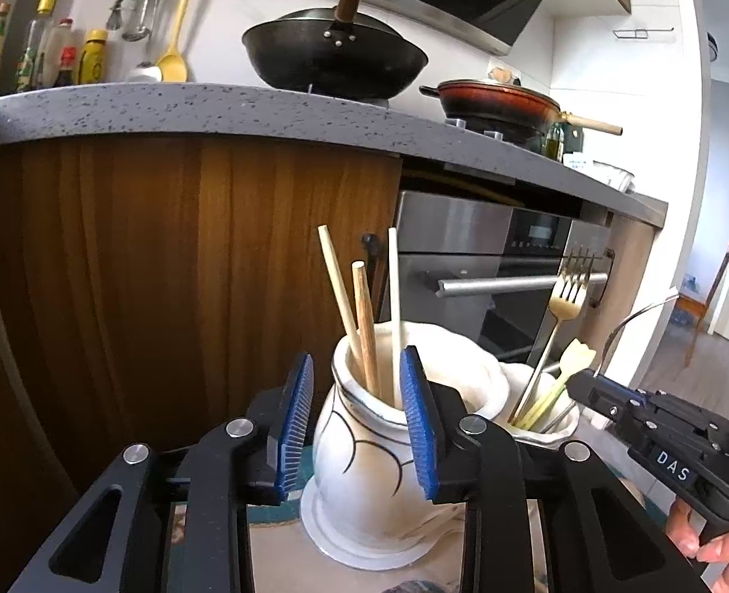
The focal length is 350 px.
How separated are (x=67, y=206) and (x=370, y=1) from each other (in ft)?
3.00

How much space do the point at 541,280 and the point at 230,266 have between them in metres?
0.45

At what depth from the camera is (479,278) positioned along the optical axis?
1.645 ft

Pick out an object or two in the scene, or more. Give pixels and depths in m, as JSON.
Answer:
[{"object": "low surface before wooden cabinets", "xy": [129, 267], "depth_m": 0.285}, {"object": "grey counter", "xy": [220, 115], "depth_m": 0.245}, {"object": "tall white vase", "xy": [380, 473], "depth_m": 0.139}]

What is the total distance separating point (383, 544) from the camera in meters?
0.17

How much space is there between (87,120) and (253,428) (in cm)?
28.3

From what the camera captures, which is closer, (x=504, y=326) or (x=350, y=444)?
(x=350, y=444)

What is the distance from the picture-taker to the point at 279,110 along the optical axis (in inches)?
10.44

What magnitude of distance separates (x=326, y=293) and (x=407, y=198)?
143 millimetres

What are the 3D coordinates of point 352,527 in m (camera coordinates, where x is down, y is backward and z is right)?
(0.126, -0.163, -0.006)

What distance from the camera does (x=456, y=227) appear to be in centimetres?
44.3

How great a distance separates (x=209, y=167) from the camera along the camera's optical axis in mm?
284

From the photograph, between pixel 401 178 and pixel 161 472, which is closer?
pixel 161 472

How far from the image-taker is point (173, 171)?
270mm

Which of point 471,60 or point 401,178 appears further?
point 471,60

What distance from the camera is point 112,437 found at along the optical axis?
34.3cm

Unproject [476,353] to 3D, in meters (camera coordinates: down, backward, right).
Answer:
(0.030, -0.177, 0.058)

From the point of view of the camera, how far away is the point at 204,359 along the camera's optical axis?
0.36 meters
